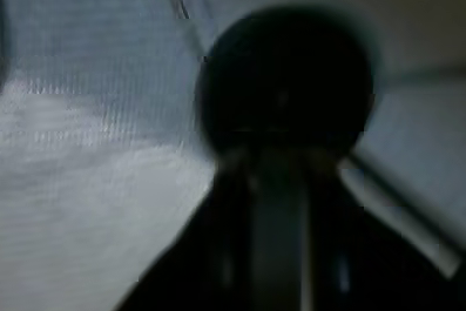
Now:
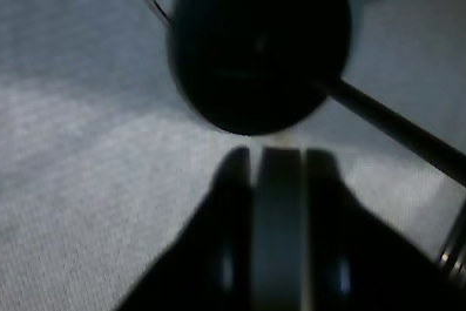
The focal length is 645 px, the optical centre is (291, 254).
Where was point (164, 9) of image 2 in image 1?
[203, 52]
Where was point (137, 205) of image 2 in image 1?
[133, 230]
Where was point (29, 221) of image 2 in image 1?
[25, 224]
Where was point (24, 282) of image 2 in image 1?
[4, 282]
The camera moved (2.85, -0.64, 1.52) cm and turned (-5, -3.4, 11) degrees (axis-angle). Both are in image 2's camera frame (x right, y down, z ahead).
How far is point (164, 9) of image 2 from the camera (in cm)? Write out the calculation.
In image 1: (203, 52)
Lens distortion: small
With the camera's turn undone = (203, 52) rotated by (5, 3.4, -11) degrees = (196, 8)
Shift in x = 196 - 164 = 32 px
Pixels from centre = 196 - 291 = -95 px
Depth = (focal length * move right - pixels from centre * move ahead) / shift = (645 * 2.85 - (-95) * 1.52) / 32 = (1838.25 - (-144.4)) / 32 = 1982.65 / 32 = 62.0 cm
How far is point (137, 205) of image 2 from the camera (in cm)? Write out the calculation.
In image 1: (133, 230)
Lens distortion: small
With the camera's turn undone = (133, 230) rotated by (5, 3.4, -11) degrees = (165, 201)
Shift in x = 165 - 137 = 28 px
Pixels from centre = 165 - 291 = -126 px
Depth = (focal length * move right - pixels from centre * move ahead) / shift = (645 * 2.85 - (-126) * 1.52) / 28 = (1838.25 - (-191.52)) / 28 = 2029.77 / 28 = 72.5 cm
